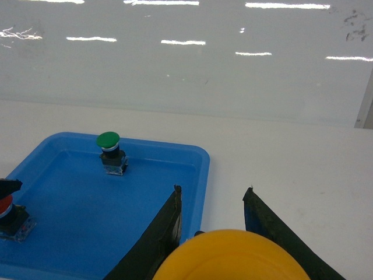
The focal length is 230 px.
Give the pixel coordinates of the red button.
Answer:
(4, 204)

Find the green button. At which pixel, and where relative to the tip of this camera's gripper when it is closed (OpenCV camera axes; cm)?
(109, 141), offset (-13.9, -3.2, 27.5)

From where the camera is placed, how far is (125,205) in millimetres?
371

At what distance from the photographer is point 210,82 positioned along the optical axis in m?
0.555

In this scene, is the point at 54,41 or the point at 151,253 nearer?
the point at 151,253

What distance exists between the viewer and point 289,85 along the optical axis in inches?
21.03

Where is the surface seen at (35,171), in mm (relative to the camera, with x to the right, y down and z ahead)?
(-275, 44, 417)

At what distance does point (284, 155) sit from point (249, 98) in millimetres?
170

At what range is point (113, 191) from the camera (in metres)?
0.393

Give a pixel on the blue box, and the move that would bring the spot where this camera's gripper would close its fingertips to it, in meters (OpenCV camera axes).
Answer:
[201, 169], offset (0.009, 0.015, 0.289)

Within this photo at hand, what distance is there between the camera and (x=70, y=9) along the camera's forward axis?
530 mm

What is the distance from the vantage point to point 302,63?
51.1 centimetres

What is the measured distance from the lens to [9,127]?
544mm

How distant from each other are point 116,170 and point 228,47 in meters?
0.353

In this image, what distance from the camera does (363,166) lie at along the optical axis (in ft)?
1.446

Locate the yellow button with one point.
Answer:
(230, 256)

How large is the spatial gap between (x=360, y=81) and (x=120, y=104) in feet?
1.867

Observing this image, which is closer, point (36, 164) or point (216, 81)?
point (36, 164)

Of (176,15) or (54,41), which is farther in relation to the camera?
(54,41)

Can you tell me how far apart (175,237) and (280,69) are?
0.529 m

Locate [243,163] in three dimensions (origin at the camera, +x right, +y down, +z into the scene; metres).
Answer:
(0.101, 0.031, 0.445)
